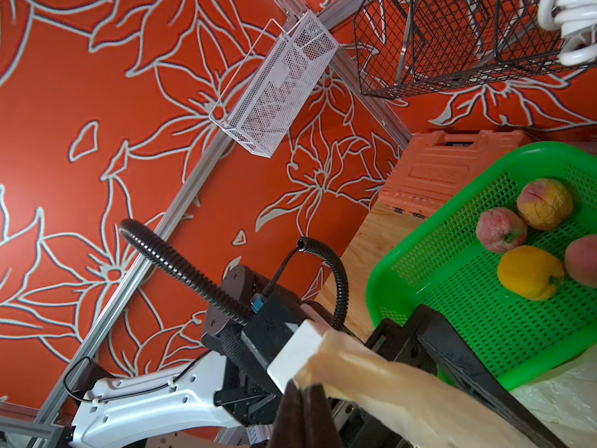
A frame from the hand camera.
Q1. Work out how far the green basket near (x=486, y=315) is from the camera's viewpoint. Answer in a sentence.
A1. The distance between the lens and the green basket near (x=486, y=315) is 18in.

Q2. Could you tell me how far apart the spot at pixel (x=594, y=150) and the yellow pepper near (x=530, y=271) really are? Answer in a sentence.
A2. The 3D distance between the spot at pixel (x=594, y=150) and the yellow pepper near (x=530, y=271) comes to 10in.

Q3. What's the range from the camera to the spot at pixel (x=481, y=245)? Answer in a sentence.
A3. Relative to the camera, the spot at pixel (x=481, y=245) sits at a depth of 20in.

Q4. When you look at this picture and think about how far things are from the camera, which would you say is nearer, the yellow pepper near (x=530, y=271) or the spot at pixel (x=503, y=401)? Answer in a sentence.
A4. Comparing the yellow pepper near (x=530, y=271) and the spot at pixel (x=503, y=401), the smaller distance from the camera belongs to the spot at pixel (x=503, y=401).

